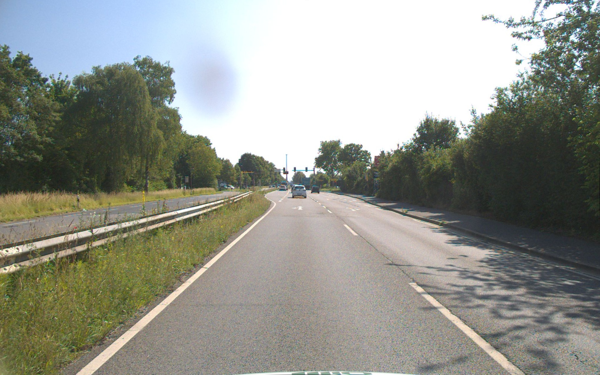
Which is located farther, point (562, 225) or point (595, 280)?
point (562, 225)

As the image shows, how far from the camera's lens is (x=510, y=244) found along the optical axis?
1443 centimetres

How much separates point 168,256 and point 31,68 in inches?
1721

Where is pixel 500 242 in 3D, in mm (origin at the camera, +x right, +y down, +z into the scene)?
(5885, 1656, 15152)

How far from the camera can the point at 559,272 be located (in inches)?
392

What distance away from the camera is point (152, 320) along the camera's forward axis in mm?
5792

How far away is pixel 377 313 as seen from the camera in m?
6.23

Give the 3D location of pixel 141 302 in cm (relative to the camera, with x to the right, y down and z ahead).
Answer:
(-199, 137, 616)

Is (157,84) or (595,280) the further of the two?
(157,84)

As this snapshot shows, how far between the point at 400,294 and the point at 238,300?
7.51 ft

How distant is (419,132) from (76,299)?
37878 mm

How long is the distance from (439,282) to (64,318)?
5705mm

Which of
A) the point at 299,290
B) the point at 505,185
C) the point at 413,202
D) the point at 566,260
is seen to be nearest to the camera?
the point at 299,290

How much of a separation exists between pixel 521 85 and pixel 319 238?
1092 centimetres

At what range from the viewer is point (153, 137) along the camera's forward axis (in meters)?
57.5

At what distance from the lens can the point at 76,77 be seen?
5342 cm

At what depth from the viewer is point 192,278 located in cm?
831

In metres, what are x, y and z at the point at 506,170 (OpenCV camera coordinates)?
(7.94, -0.53, 19.92)

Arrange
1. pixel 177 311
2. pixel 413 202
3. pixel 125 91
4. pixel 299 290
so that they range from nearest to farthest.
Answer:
pixel 177 311 < pixel 299 290 < pixel 413 202 < pixel 125 91

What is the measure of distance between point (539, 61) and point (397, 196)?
34.4 m

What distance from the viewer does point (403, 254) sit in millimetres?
11681

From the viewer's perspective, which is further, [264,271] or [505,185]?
[505,185]

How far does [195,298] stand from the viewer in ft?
22.9
